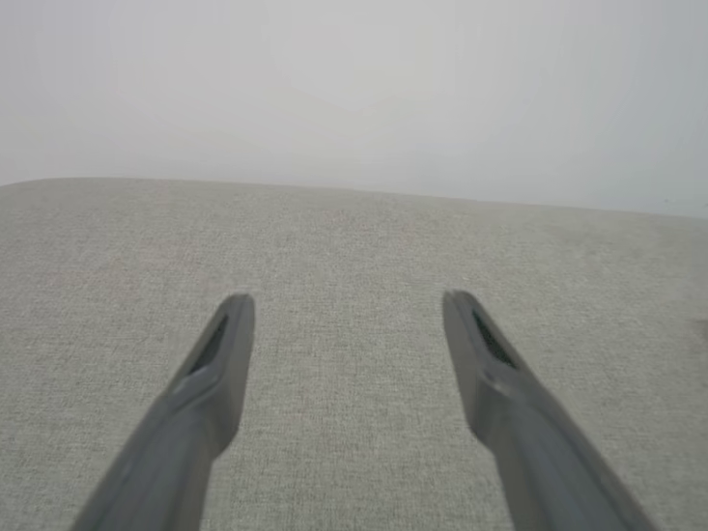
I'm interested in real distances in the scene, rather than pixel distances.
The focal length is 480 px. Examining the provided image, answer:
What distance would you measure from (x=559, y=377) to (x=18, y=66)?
0.654 metres

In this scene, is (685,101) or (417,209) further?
(685,101)

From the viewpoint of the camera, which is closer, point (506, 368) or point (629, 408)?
point (506, 368)

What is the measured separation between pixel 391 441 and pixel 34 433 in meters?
0.168

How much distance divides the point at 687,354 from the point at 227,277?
29.6 centimetres

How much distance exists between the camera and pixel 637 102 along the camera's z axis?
0.615 meters

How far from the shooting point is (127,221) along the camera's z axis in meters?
0.392

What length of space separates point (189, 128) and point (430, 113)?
0.308 m

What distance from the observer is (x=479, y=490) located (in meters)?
0.218

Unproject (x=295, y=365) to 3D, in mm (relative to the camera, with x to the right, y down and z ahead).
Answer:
(-33, 54, 268)

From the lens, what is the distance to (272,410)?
243 mm

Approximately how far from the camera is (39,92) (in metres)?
0.561

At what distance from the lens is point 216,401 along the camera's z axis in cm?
7.9

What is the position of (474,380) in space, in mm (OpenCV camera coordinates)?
(21, 20, 87)

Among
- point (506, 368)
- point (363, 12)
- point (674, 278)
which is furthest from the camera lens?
point (363, 12)

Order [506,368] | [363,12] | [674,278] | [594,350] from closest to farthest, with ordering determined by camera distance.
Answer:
[506,368], [594,350], [674,278], [363,12]

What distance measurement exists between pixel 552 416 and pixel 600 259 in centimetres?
35.3

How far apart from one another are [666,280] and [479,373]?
351 mm

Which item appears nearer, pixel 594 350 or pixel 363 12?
pixel 594 350

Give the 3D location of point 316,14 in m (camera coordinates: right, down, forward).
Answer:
(-0.044, -0.290, 0.532)

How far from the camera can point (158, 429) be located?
0.230 feet

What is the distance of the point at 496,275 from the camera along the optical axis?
35.1cm

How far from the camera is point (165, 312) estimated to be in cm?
29.8
